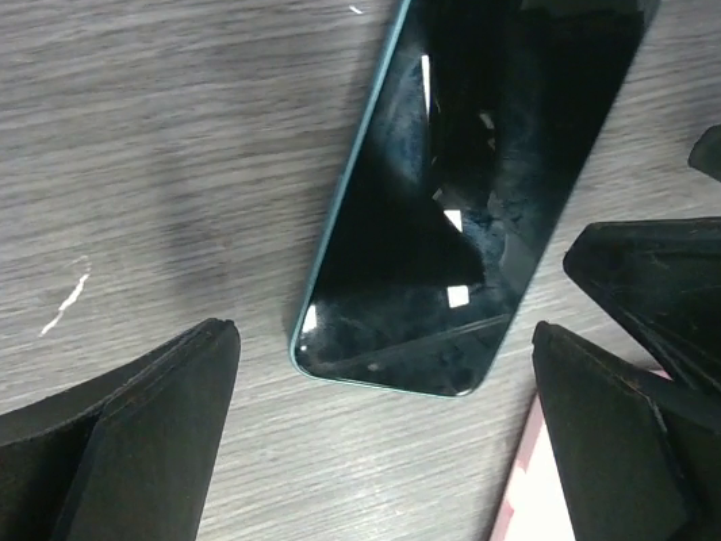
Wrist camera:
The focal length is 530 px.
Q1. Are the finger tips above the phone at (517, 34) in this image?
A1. No.

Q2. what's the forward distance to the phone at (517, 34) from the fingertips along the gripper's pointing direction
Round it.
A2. Something like 6 centimeters.

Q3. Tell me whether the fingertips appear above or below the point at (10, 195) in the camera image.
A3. In the camera image, the fingertips are below the point at (10, 195).

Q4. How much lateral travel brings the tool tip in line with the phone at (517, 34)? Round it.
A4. 4 centimeters to the right to line up with the phone at (517, 34).

